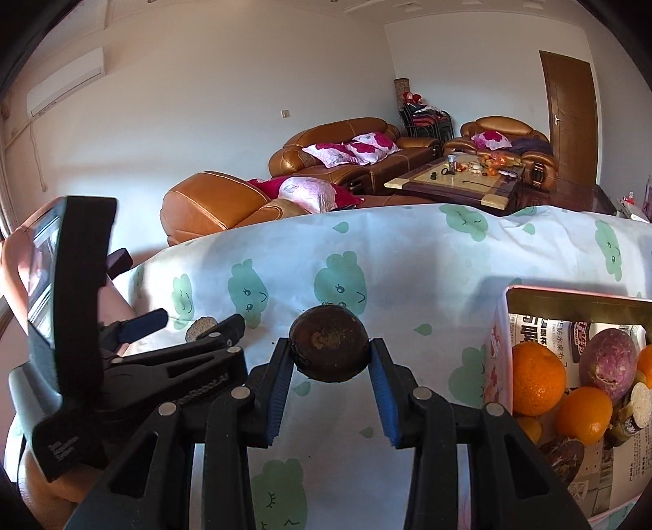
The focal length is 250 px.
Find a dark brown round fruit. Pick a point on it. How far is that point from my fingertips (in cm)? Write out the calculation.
Where the fingertips would meet: pixel (330, 349), depth ≈ 12.9 cm
Dark brown round fruit: pixel (329, 339), depth ≈ 11.1 cm
Forward = object depth - fingertip depth = 11.1 - 12.9 = -1.8 cm
Right of the fingertips ≈ -0.1 cm
Down from the fingertips ≈ -1.0 cm
Straight-line distance = sqrt(forward^2 + right^2 + down^2) = sqrt((-1.8)^2 + (-0.1)^2 + (-1.0)^2) = 2.1 cm
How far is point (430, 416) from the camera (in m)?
0.061
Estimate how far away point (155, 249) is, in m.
1.828
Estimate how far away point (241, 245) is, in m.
0.242
